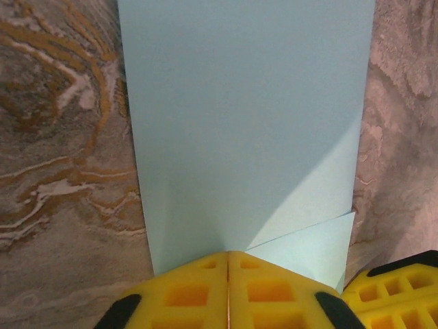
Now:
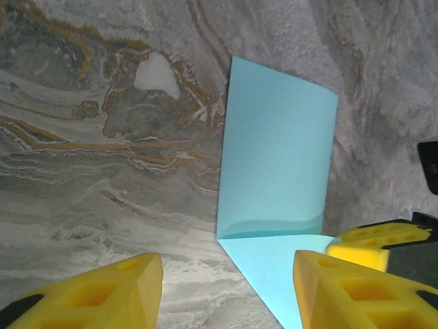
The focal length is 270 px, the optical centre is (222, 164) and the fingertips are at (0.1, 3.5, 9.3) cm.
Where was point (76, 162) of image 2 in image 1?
out of view
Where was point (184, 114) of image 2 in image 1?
[31, 105]
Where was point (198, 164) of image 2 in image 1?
[103, 193]
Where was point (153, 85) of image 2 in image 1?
out of view
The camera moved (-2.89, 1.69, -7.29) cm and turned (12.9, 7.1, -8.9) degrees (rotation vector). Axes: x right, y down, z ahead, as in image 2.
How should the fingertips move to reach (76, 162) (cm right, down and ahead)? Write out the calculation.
Match in image 1: out of view, so can't triangulate
Estimated depth ≈ 9.9 cm
Right of the camera = (x - centre x) · depth / focal length = (76 - 222) · 9.9 / 270 = -5.4 cm
Down from the camera = (y - centre y) · depth / focal length = (162 - 164) · 9.9 / 270 = -0.1 cm
Offset = (right, down, depth) - fingertips = (-5.4, -0.1, 9.9) - (0.1, 3.5, 9.3) = (-5.5, -3.6, 0.6) cm
Would closing now pinch that exact spot? no
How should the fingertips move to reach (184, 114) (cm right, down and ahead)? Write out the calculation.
Match in image 1: (31, 105)
Lens distortion: small
Without the rotation = (31, 105) rotated by (-12.9, -7.1, 8.9) degrees = (-8, 131)
Parallax in x = -8 - 184 = -192 px
Pixels from centre = -8 - 222 = -230 px
Depth = (focal length · move right - pixels from centre · move ahead) / parallax = (270 · (-2.89) - (-230) · (-7.29)) / (-192) = (-780.3 - 1676.7) / (-192) = -2457 / (-192) = 12.8 cm
Right of the camera = (x - centre x) · depth / focal length = (184 - 222) · 12.8 / 270 = -1.8 cm
Down from the camera = (y - centre y) · depth / focal length = (114 - 164) · 12.8 / 270 = -2.4 cm
Offset = (right, down, depth) - fingertips = (-1.8, -2.4, 12.8) - (0.1, 3.5, 9.3) = (-1.9, -5.9, 3.5) cm
Would closing now pinch that exact spot? no
